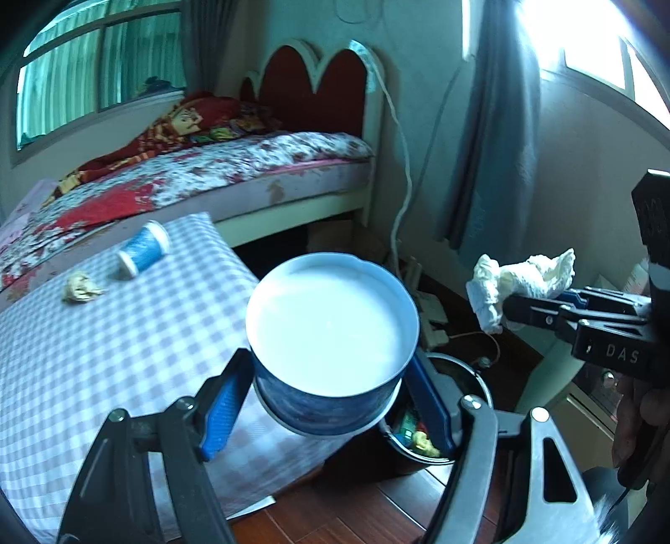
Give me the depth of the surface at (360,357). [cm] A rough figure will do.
~9 centimetres
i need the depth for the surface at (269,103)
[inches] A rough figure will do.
~50 inches
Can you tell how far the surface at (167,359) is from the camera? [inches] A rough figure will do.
~9 inches
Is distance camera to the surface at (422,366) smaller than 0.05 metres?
no
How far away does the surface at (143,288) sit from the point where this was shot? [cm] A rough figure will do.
~32 centimetres
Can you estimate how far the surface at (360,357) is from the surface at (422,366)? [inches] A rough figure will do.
~1 inch
